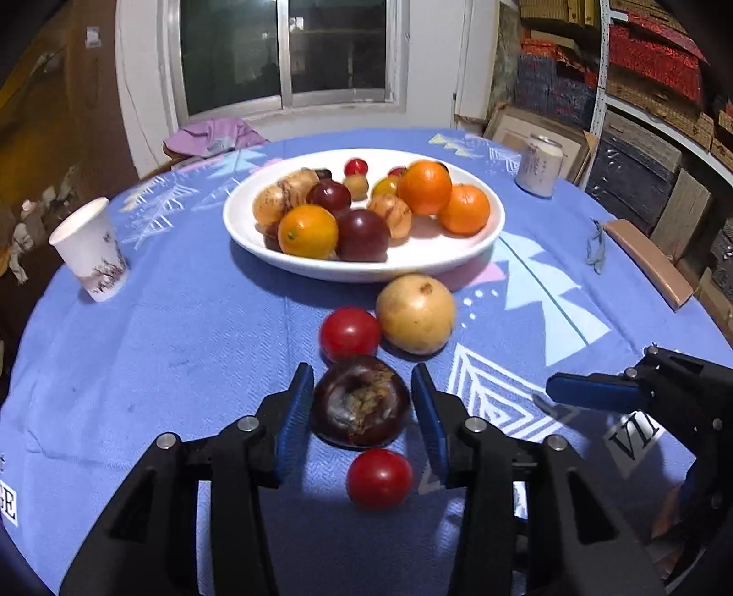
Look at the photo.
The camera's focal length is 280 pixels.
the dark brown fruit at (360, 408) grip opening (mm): 39
